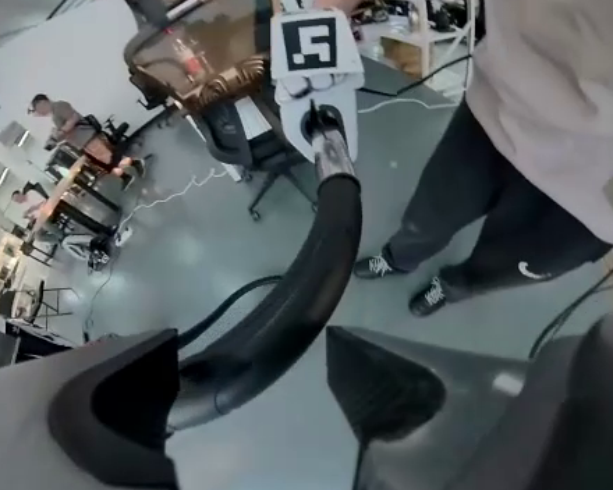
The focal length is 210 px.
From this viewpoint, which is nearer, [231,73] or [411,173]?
[231,73]

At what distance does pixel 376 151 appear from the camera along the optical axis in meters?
1.218

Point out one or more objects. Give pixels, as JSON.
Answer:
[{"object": "black hose", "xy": [308, 272]}]

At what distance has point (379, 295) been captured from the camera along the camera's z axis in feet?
2.930

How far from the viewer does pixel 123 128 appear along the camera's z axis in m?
2.310

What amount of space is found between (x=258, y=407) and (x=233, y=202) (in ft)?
3.852

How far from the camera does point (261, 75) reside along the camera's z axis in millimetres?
561

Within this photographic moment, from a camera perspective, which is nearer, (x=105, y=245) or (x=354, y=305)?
(x=354, y=305)

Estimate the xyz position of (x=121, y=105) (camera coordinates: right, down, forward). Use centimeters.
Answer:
(-312.5, -247.8, 231.0)

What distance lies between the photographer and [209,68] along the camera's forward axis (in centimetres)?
49.2

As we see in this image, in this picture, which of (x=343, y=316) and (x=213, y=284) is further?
(x=213, y=284)

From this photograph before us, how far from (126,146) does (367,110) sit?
400.8 cm

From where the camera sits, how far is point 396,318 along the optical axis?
840 millimetres

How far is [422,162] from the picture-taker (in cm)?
111.3

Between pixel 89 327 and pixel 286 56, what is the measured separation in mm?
2298

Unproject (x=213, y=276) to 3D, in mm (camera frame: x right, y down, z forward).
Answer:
(-519, 188, 1119)

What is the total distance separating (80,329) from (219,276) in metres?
1.690

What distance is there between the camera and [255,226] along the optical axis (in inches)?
47.20
